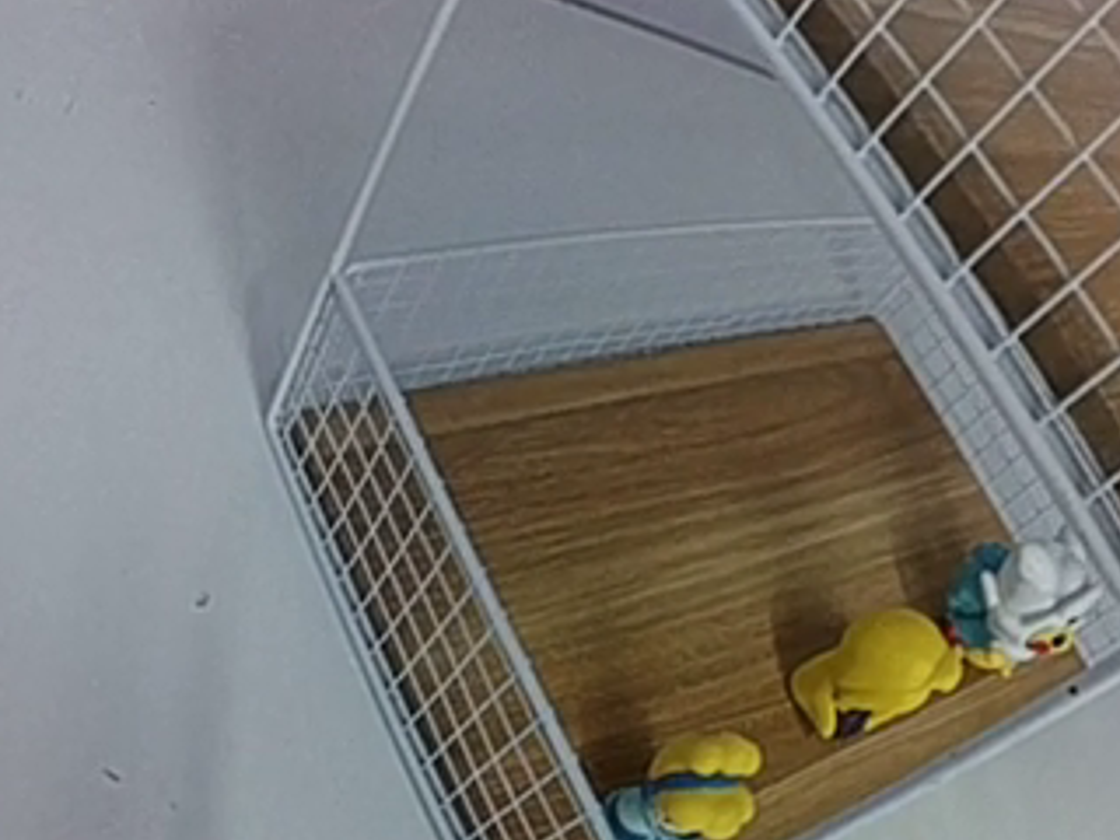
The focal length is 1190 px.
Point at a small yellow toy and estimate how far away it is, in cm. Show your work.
Location: (890, 659)
Edge pixels: (851, 628), (900, 716)
Apparent size = sqrt((900 - 851)**2 + (716 - 628)**2) = 101 px
Real size ~ 3.4 cm
Depth = focal length * real size / apparent size = 1190 * 3.4 / 101 = 40.1 cm
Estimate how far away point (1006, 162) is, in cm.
17.2
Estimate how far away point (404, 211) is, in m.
0.45
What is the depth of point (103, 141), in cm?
39.3
